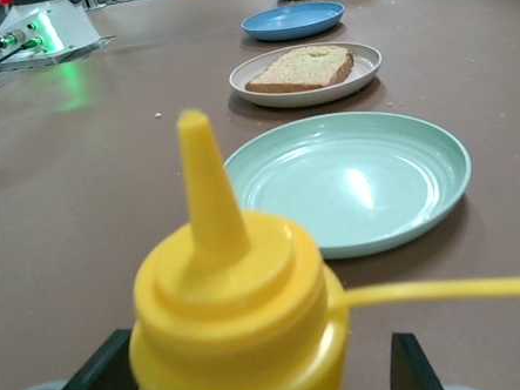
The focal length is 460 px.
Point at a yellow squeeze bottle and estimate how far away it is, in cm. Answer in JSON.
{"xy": [237, 352], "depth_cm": 8.7}
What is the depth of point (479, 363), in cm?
22.6
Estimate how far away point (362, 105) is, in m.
0.524
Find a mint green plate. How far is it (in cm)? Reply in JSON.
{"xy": [367, 179], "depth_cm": 37.6}
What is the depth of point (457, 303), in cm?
26.0
